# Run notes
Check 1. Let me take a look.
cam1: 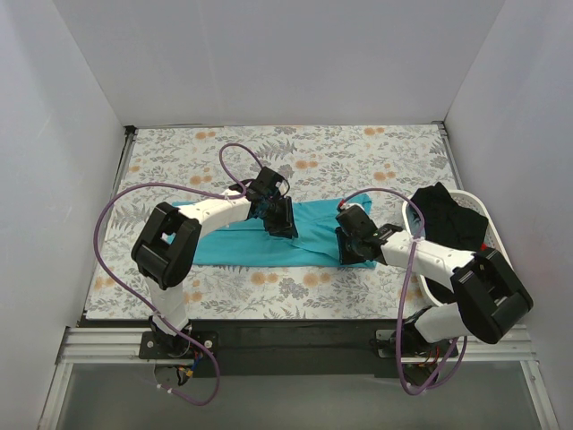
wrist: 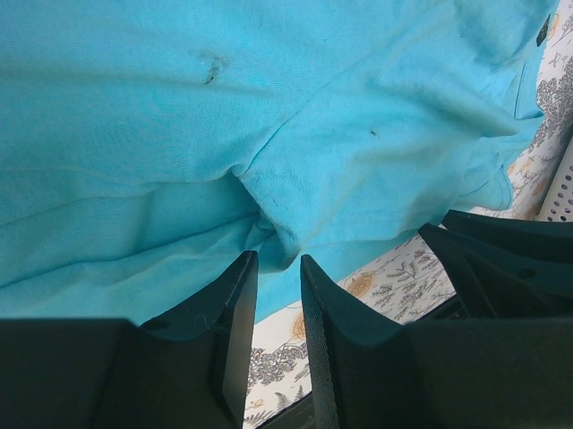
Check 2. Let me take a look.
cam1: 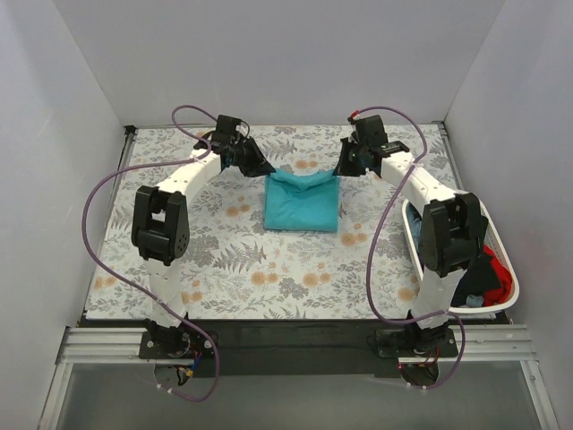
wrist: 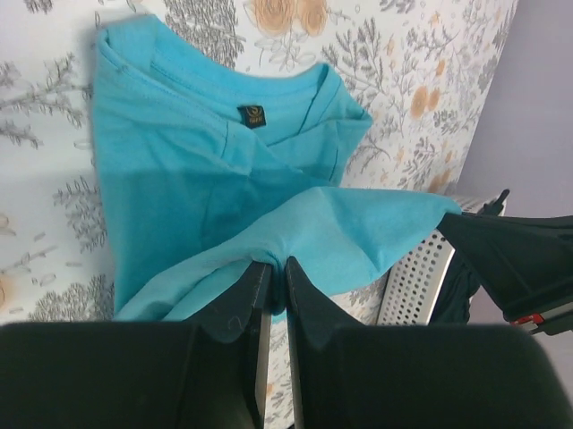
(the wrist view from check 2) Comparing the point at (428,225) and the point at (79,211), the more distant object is the point at (428,225).
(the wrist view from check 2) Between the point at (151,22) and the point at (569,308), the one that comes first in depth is the point at (151,22).
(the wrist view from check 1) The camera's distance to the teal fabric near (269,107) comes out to 13.3 cm.
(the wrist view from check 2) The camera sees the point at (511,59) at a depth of 58.6 cm.
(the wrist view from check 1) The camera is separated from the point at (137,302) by 16.3 cm.
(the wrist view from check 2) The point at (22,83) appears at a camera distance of 16.0 cm.
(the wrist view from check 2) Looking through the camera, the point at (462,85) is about 50.6 cm away.
